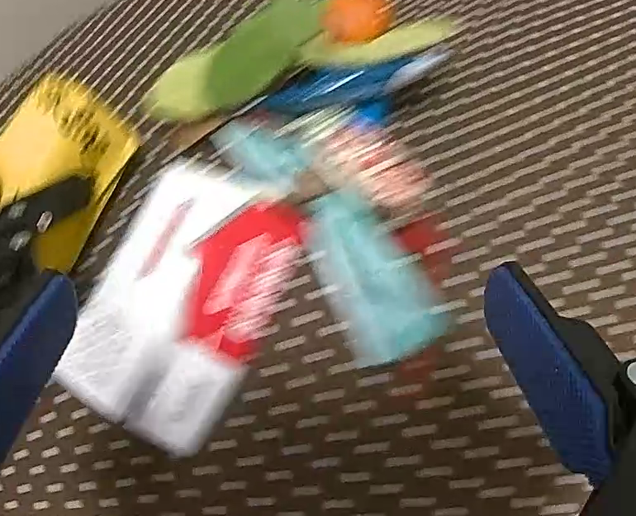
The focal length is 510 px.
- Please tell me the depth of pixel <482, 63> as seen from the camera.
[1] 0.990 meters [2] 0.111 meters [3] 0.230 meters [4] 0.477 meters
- 3
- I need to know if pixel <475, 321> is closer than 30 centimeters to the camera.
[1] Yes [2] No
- 1
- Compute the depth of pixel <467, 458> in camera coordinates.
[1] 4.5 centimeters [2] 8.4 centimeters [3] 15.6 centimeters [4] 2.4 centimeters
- 3
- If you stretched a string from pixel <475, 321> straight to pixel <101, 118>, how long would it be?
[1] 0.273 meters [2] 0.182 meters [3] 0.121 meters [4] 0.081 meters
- 2
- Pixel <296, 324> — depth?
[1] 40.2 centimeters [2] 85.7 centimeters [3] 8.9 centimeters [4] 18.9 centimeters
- 4
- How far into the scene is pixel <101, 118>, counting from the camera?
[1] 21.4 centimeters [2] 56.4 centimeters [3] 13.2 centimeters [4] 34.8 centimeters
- 1
